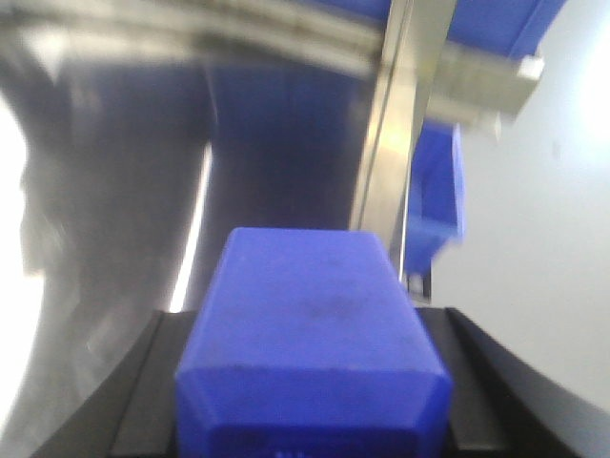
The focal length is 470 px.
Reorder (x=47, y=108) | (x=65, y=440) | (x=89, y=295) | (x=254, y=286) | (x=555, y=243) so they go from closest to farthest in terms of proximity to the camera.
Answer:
1. (x=65, y=440)
2. (x=254, y=286)
3. (x=89, y=295)
4. (x=47, y=108)
5. (x=555, y=243)

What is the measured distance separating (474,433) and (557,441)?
1.3 cm

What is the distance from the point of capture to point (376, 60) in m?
0.563

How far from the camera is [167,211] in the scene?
385mm

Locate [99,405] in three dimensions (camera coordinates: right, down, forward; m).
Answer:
(-0.034, 0.031, 0.078)

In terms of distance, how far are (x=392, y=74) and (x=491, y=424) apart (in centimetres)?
51.3

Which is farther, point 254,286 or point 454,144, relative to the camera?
point 454,144

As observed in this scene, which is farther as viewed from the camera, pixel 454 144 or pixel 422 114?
pixel 454 144

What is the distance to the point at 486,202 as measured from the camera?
151.8 centimetres

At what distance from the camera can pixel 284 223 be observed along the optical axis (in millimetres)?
386

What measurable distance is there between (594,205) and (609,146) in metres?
0.336

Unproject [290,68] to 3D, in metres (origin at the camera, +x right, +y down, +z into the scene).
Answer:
(-0.017, -0.169, 0.545)

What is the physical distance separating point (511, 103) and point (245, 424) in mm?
625

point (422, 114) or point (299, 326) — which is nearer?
point (299, 326)

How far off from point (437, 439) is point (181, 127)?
0.430m

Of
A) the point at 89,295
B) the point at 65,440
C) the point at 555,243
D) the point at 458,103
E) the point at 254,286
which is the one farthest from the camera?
the point at 555,243

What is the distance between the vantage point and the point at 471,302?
4.229 ft

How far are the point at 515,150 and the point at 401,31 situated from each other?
132.7 cm

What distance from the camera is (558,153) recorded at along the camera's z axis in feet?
5.537

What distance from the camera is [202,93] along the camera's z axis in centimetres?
49.8

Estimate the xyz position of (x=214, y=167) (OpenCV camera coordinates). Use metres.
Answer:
(-0.081, -0.042, 0.424)

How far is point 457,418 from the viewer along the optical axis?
0.074m

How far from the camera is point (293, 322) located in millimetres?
79
